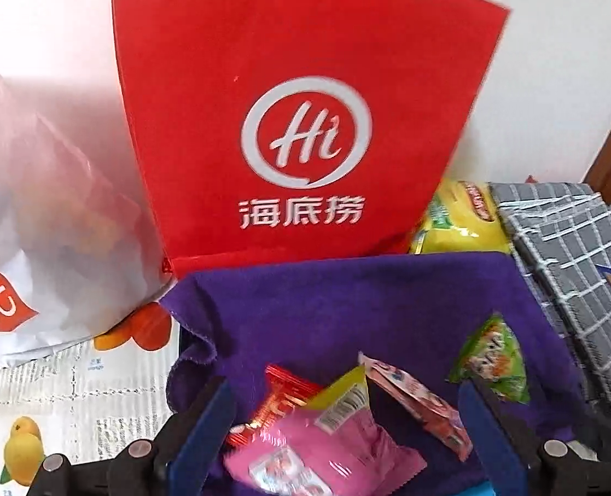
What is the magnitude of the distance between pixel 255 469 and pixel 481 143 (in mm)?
442

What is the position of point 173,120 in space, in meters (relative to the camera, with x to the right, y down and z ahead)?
(-0.081, -0.078, 0.183)

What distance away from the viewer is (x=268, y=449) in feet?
0.551

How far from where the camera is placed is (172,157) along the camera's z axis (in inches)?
7.96

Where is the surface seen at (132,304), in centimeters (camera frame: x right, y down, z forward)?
(-15.9, 4.6, 27.6)

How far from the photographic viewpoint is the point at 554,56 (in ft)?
0.972

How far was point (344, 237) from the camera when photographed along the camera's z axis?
0.936 ft

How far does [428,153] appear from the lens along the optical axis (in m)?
0.231

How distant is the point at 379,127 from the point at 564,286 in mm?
248

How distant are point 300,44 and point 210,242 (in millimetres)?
165

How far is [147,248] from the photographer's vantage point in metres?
0.283

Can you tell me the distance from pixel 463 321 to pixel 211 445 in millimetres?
281

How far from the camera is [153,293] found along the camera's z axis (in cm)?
29.7

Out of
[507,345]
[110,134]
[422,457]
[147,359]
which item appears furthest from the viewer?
[110,134]

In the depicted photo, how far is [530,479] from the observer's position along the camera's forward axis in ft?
0.163

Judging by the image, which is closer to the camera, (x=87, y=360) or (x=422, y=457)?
(x=422, y=457)

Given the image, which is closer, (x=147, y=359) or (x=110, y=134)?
(x=147, y=359)
